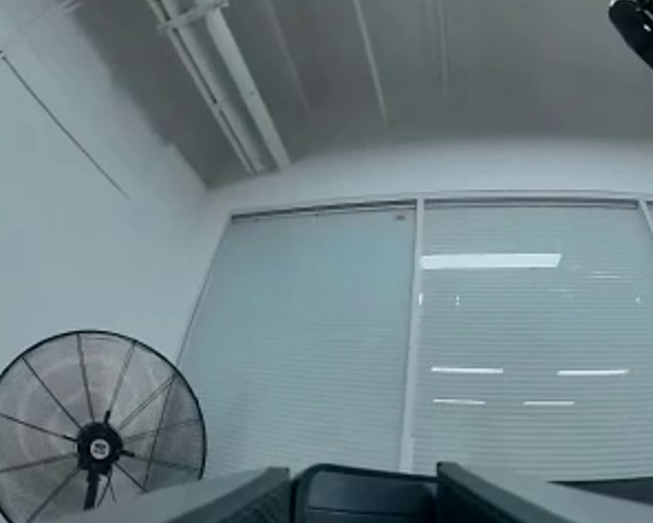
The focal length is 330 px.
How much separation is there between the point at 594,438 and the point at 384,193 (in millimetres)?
1091

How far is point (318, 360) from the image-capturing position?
994 mm

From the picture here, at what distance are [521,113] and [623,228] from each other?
0.714 meters

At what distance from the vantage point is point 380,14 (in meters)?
1.596

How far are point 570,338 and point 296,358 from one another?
84.9cm

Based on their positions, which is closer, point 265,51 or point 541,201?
point 541,201

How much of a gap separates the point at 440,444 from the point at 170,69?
189.5 centimetres

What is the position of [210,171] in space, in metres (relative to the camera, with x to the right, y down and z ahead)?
(-0.614, -0.486, 1.751)

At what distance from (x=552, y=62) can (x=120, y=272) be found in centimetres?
233.8

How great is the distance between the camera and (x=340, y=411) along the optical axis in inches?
35.20

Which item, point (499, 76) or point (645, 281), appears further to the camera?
point (499, 76)

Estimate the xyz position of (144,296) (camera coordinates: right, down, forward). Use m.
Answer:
(-0.744, 0.128, 1.290)

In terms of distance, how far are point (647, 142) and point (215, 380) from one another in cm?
204.9

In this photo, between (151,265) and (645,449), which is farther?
(151,265)

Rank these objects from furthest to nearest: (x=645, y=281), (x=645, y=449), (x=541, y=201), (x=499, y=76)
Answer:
(x=499, y=76) → (x=541, y=201) → (x=645, y=281) → (x=645, y=449)

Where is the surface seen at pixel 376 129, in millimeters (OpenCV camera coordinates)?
(220, -618, 1509)

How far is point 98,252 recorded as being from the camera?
1.118 metres

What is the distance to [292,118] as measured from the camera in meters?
1.756

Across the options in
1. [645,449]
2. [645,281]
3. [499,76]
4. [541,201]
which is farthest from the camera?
[499,76]

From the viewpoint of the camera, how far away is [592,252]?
936mm

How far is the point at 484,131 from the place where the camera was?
4.415 ft

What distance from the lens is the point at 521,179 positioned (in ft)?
3.773

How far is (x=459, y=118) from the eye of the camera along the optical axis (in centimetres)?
142.4
